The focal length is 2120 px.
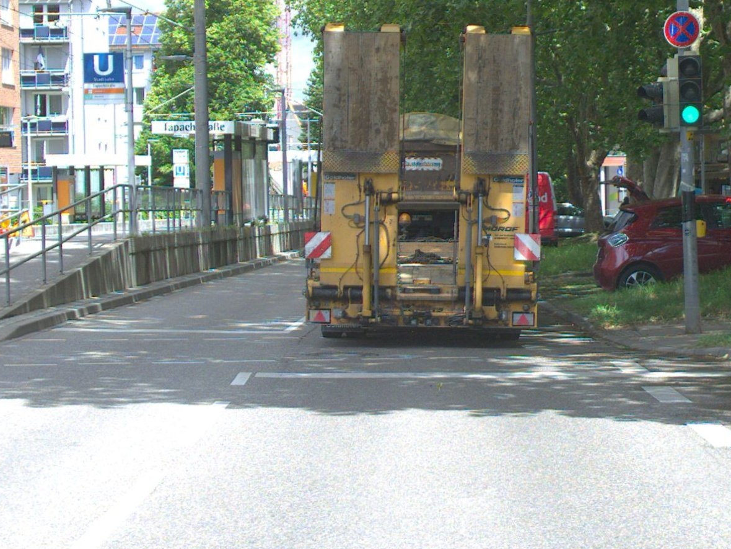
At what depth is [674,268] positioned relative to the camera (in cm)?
3086

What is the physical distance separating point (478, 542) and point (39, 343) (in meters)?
14.7

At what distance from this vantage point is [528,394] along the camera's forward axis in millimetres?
17498

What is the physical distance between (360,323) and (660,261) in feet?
29.8

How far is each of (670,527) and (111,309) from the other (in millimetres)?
20489

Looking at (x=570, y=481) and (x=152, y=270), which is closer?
(x=570, y=481)

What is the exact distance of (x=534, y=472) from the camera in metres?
12.4

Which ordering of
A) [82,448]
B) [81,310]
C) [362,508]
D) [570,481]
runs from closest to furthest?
[362,508] → [570,481] → [82,448] → [81,310]

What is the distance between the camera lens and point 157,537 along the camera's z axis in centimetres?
998

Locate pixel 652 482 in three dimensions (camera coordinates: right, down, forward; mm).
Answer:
(1609, 1160, 11908)

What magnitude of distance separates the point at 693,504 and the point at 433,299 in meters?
12.0

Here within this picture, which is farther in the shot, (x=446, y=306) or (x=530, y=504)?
(x=446, y=306)

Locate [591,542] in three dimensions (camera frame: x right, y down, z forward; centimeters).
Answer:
(103, 122, 972)

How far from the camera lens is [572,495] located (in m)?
11.5

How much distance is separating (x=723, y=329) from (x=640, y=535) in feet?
50.4

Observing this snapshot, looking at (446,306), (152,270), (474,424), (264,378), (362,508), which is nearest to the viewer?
(362,508)

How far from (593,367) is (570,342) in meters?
4.51

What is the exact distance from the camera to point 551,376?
1926cm

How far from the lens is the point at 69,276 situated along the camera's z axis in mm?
30376

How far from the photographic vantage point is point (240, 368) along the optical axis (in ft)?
65.4

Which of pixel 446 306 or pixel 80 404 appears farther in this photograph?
pixel 446 306

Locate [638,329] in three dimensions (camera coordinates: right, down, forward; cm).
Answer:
(338, 67, 2619)

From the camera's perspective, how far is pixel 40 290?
28844 millimetres
